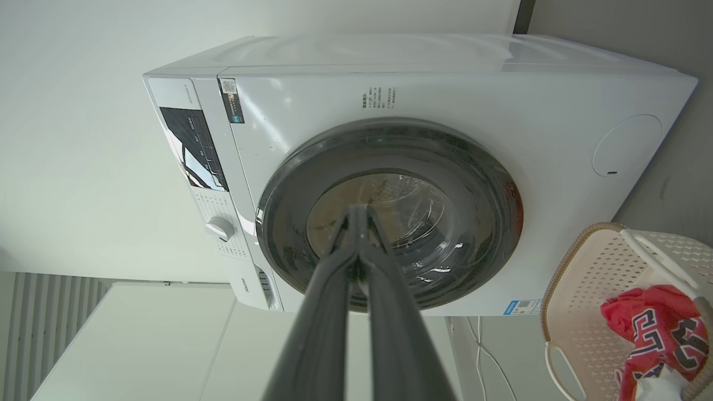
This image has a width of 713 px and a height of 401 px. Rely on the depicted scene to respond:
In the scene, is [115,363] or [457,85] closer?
[457,85]

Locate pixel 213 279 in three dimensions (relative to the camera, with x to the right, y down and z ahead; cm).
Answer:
(-79.1, 46.1, 152.2)

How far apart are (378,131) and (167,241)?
1.404m

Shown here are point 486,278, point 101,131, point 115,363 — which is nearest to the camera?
point 486,278

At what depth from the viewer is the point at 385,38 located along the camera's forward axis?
2.353ft

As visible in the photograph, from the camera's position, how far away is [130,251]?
1.395m

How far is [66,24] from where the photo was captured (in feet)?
2.636

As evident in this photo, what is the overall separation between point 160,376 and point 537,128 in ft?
5.263

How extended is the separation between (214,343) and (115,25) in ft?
4.283

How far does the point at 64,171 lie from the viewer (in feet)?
3.653

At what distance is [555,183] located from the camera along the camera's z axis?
0.470 metres

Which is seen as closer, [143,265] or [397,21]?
[397,21]

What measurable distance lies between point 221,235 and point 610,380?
0.763 metres

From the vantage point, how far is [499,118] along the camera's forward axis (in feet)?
1.318

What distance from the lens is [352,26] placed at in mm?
839

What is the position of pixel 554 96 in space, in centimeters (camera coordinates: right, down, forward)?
(28.1, -14.2, 38.3)

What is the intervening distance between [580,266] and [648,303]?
10.6 centimetres

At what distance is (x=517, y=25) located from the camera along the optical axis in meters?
0.820

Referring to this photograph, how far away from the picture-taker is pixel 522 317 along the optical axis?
883mm

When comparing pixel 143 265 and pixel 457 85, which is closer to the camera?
pixel 457 85

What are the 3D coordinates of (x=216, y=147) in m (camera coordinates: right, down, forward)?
(-0.225, -0.080, 0.444)

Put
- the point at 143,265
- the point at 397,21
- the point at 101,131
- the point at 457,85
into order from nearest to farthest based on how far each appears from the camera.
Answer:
1. the point at 457,85
2. the point at 397,21
3. the point at 101,131
4. the point at 143,265

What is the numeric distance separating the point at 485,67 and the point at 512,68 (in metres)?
0.037
